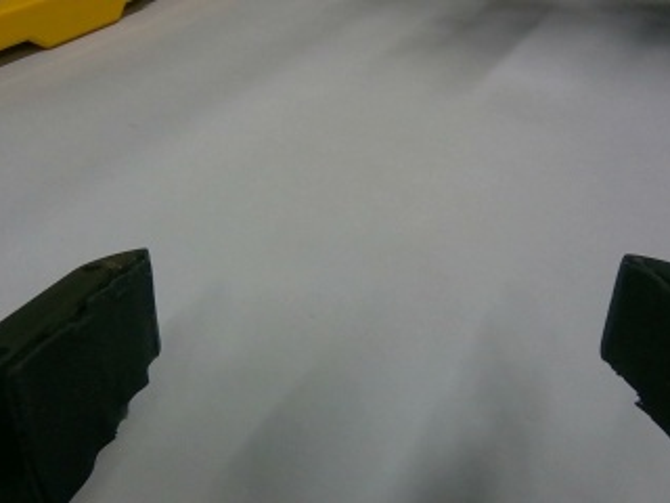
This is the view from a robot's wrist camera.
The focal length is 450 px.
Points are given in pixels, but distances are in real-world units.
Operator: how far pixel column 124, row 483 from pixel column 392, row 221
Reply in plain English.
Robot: ~11.8 centimetres
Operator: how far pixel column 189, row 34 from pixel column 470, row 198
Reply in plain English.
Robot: ~19.8 centimetres
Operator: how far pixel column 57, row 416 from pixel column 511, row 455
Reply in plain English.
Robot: ~10.6 centimetres
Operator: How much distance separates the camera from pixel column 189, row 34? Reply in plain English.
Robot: Its depth is about 27.1 centimetres.
